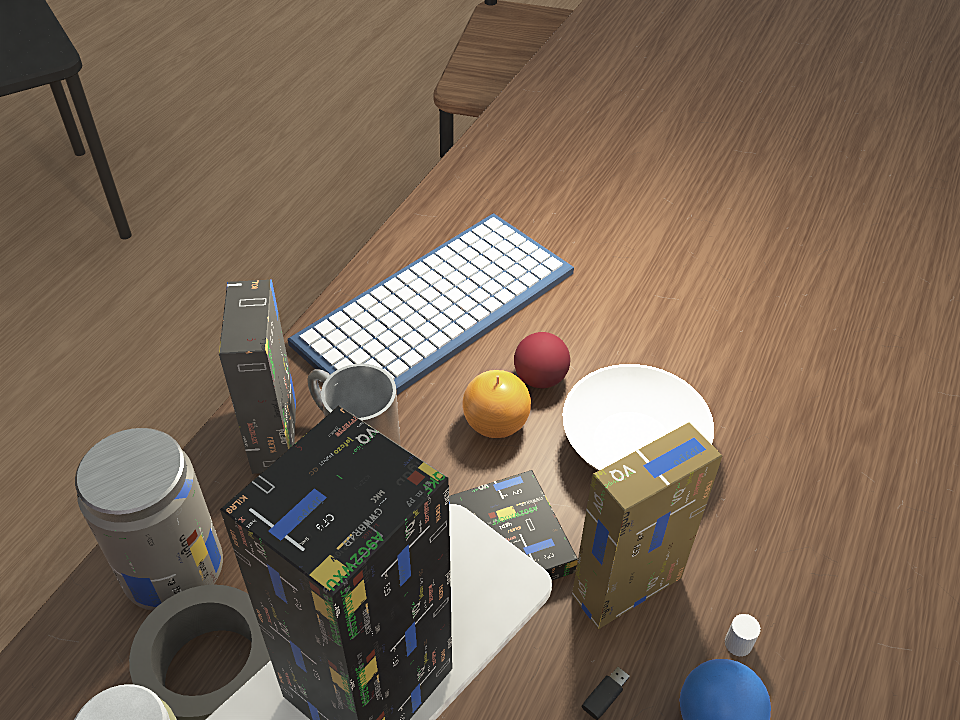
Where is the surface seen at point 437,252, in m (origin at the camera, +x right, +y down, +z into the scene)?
(-0.048, -0.122, 1.091)

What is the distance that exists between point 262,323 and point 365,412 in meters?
0.166

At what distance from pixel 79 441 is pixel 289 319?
0.496 m

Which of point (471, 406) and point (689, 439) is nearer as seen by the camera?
point (689, 439)

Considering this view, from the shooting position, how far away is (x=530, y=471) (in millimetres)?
883

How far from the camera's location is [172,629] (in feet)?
2.506

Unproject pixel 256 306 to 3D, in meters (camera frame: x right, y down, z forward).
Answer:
(-0.189, -0.045, 0.816)

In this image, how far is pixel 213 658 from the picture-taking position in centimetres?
78.2

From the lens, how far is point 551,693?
0.766 m

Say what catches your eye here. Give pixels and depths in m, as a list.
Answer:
- cap (742, 635): 0.769 m

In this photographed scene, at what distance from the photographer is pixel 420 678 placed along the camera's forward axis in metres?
0.513

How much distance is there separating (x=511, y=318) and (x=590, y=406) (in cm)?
15.6

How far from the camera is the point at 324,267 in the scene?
2.218 meters

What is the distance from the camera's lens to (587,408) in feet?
3.087

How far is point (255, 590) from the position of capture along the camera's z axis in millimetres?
442

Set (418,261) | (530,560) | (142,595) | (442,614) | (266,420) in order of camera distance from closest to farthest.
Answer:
(442,614) < (530,560) < (142,595) < (266,420) < (418,261)

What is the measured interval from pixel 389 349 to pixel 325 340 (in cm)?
6.7

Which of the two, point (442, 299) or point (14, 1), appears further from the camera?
point (14, 1)
